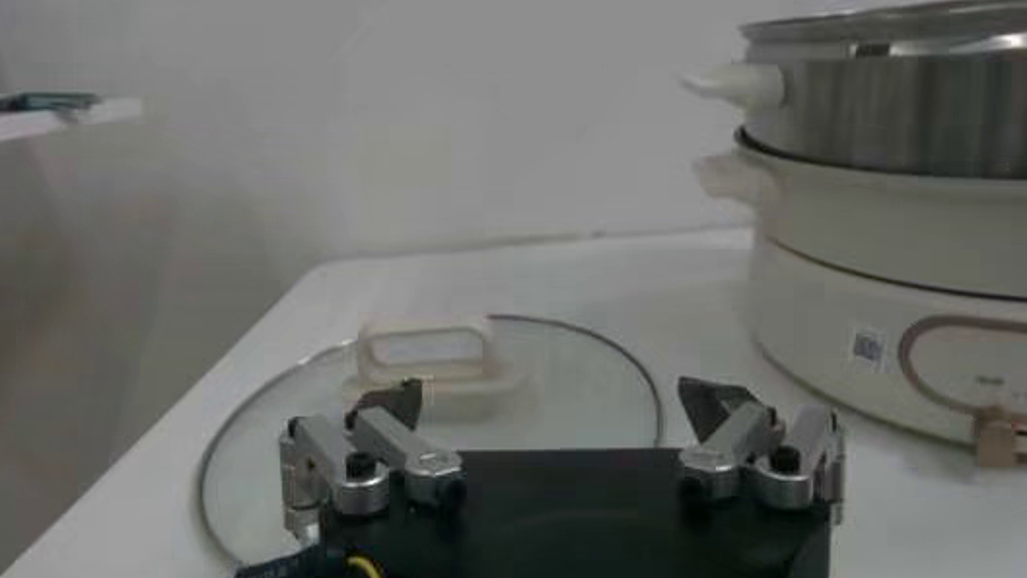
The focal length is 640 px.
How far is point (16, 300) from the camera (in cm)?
81.0
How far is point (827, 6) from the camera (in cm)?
64.5
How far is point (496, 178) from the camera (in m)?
0.724
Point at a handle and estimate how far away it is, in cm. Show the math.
Pixel: (743, 82)
Edge pixels: (685, 86), (784, 86)
Size in the image = 784 - 685 = 99 px
Real size: about 5.9 cm
Depth = focal length * real size / size in the image = 640 * 5.9 / 99 = 38.1 cm
